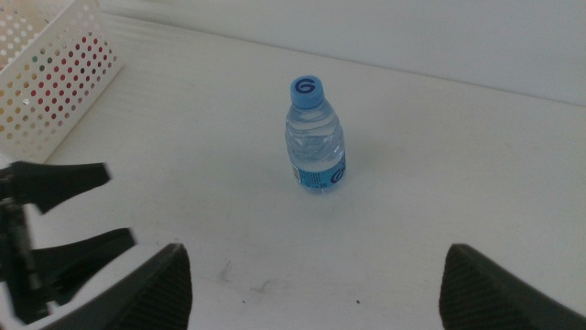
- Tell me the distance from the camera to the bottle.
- 16.1 inches
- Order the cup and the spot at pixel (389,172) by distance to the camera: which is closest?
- I'd need a view that shows the cup, and this one doesn't.
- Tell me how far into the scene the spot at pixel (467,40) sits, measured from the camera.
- 21.2 inches
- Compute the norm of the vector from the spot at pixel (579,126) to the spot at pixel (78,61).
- 26.6 inches
